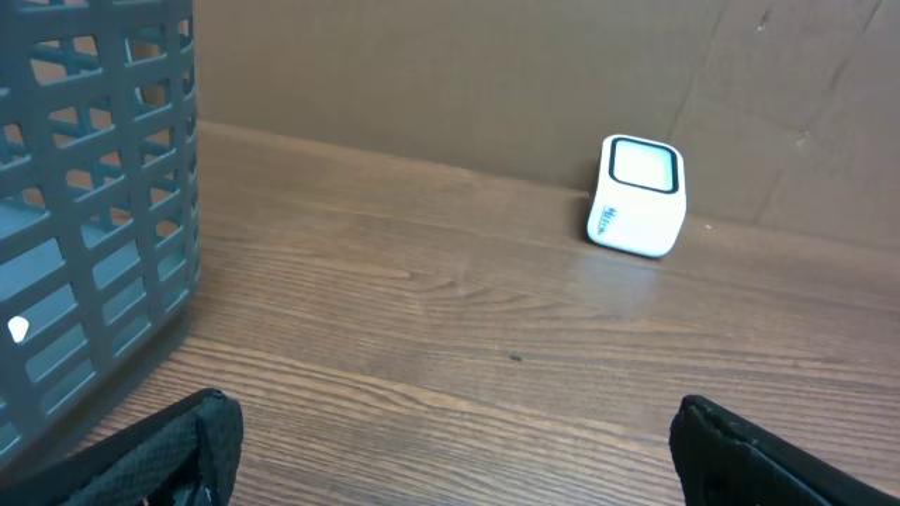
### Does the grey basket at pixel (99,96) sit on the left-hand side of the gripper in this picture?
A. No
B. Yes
B. Yes

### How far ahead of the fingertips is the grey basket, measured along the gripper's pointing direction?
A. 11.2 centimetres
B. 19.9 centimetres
A. 11.2 centimetres

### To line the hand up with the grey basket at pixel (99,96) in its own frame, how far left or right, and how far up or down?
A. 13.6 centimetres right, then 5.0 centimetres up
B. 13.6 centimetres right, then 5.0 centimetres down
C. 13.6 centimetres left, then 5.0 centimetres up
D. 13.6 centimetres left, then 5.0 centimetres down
C. 13.6 centimetres left, then 5.0 centimetres up

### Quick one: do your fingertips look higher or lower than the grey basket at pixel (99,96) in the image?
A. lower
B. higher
A. lower

